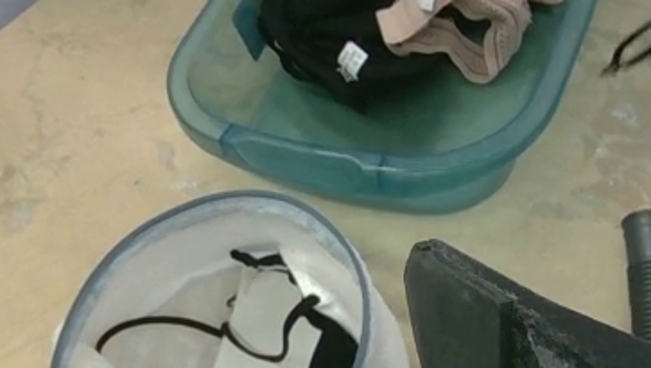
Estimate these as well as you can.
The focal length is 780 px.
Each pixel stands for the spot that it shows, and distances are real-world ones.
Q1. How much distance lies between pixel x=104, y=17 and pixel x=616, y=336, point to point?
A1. Roughly 0.686 meters.

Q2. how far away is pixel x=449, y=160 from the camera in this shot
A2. Roughly 0.430 meters.

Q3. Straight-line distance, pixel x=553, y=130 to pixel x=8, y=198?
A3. Roughly 0.406 meters.

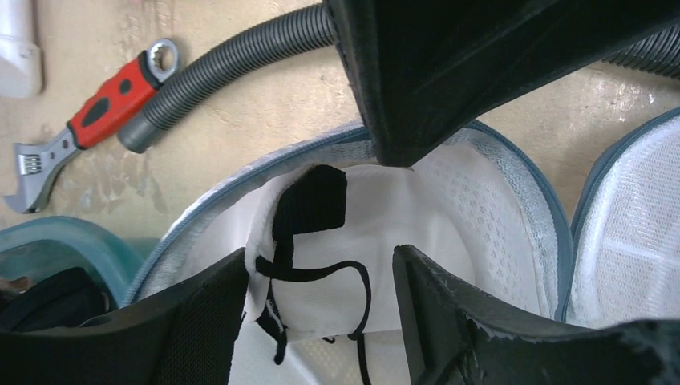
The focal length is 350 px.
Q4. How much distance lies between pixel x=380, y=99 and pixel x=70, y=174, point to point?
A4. Roughly 0.369 meters.

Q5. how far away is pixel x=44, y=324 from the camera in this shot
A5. Roughly 0.229 meters.

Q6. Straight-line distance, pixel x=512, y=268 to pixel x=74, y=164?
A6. Roughly 0.374 meters.

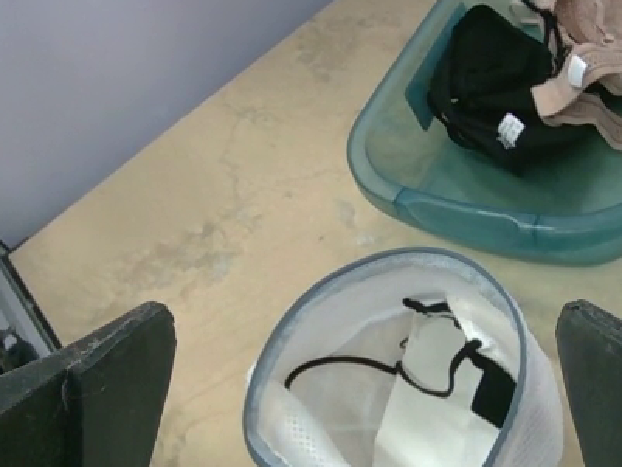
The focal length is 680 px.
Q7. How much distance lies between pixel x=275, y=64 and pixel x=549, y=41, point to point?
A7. Roughly 0.344 meters.

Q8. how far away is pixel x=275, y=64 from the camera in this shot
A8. Roughly 0.790 meters.

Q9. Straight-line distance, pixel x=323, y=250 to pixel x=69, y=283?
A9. Roughly 0.269 meters.

